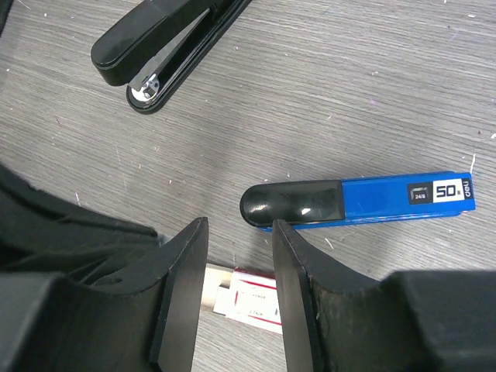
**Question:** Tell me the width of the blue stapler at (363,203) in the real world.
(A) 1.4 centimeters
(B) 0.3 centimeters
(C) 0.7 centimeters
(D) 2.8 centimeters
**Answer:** (D) 2.8 centimeters

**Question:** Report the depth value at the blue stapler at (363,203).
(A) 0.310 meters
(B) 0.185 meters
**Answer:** (B) 0.185 meters

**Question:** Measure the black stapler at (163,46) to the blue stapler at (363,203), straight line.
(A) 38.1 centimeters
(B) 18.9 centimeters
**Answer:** (B) 18.9 centimeters

